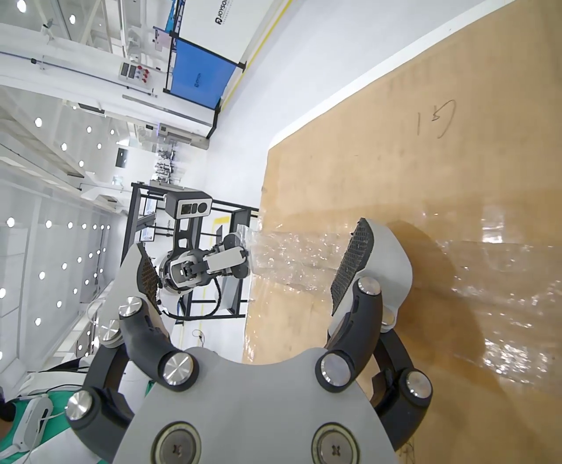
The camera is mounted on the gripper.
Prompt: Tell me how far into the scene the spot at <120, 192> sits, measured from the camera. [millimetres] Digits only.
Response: 5340

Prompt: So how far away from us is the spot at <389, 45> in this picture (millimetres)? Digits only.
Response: 1018

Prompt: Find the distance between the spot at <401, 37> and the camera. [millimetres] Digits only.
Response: 955

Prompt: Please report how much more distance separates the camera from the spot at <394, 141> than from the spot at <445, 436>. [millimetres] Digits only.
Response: 96

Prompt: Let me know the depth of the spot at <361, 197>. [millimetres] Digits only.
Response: 300

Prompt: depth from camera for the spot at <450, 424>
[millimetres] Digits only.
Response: 168

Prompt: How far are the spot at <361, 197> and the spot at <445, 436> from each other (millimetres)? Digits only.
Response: 273

